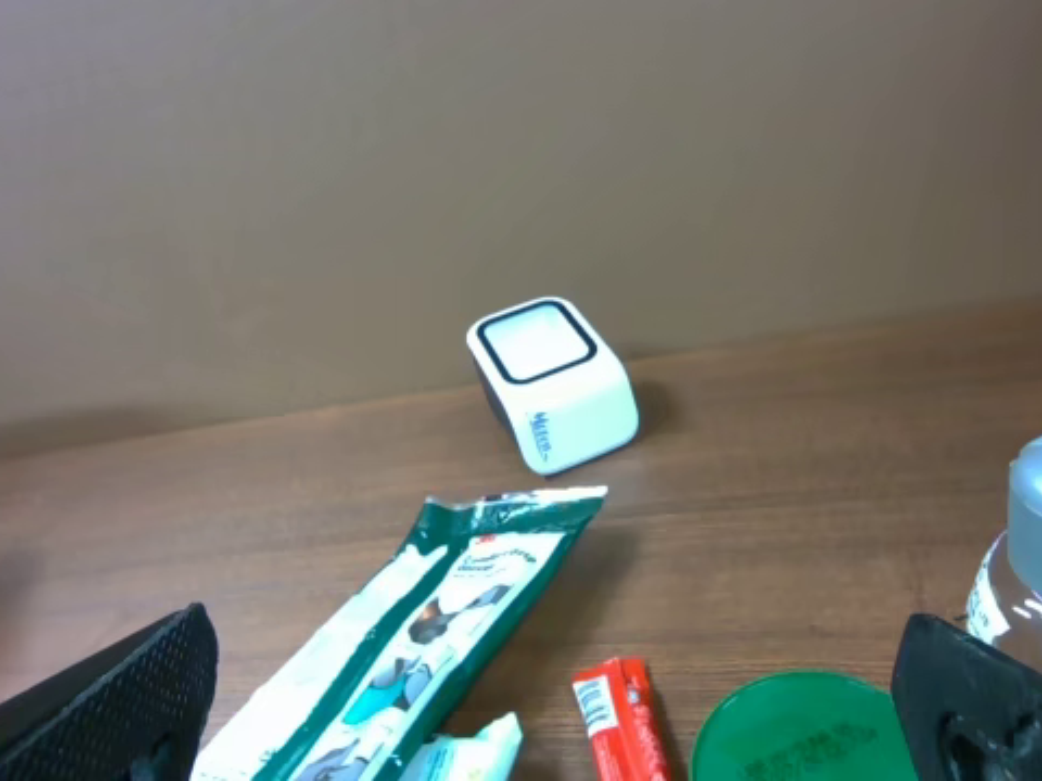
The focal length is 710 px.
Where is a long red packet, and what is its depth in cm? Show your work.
Position in the image: (613, 690)
Edges: (586, 730), (656, 716)
Size in the image = √((656 − 586)² + (730 − 716)²) = 71 px
Real size ≈ 2.9 cm
Depth = focal length × real size / size in the image = 710 × 2.9 / 71 = 29.0 cm
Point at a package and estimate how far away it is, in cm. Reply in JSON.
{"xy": [337, 719], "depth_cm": 30.1}
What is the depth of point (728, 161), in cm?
54.5
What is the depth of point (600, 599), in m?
0.37
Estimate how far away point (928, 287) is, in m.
0.57
